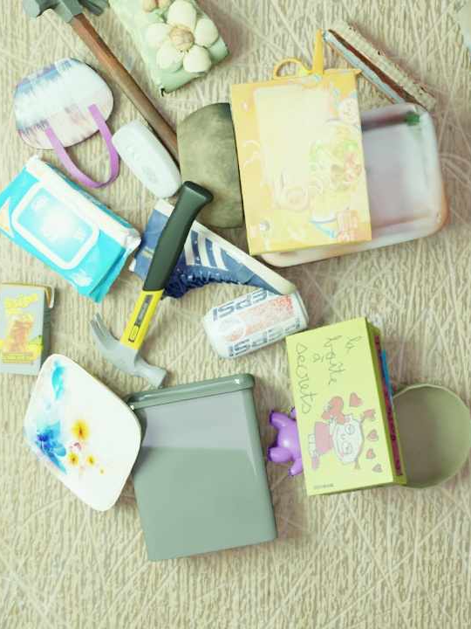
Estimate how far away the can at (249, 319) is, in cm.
111.3
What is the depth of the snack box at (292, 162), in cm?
94.5
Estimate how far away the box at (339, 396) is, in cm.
107.2
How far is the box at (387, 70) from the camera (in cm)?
111.1
